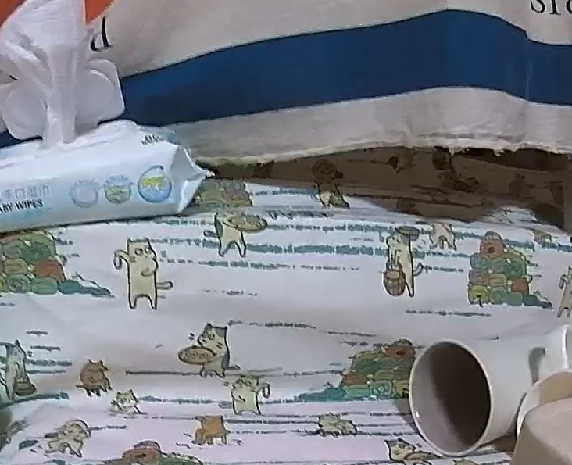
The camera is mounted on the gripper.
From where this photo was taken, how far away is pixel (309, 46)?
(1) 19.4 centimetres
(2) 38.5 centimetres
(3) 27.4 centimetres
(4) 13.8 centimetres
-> 2
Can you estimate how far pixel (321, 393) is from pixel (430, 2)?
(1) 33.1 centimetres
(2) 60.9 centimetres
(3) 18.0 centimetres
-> 1
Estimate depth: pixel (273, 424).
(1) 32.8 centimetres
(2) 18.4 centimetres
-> 1
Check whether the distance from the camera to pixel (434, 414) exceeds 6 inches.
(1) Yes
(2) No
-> 1
